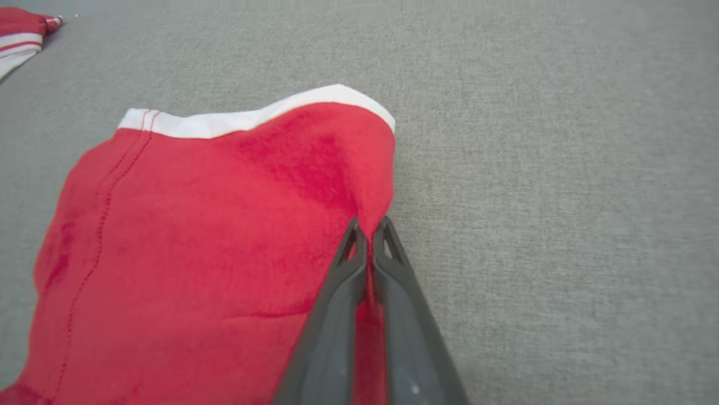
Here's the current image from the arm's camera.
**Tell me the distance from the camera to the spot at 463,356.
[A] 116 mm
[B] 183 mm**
[A] 116 mm

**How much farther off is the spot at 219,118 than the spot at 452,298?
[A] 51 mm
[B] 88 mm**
[A] 51 mm

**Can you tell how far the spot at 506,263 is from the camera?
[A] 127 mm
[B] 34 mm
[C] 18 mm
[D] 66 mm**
[A] 127 mm

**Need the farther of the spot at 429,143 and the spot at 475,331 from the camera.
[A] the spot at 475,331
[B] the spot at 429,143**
[B] the spot at 429,143

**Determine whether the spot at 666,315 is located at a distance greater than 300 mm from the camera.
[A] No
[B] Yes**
[A] No

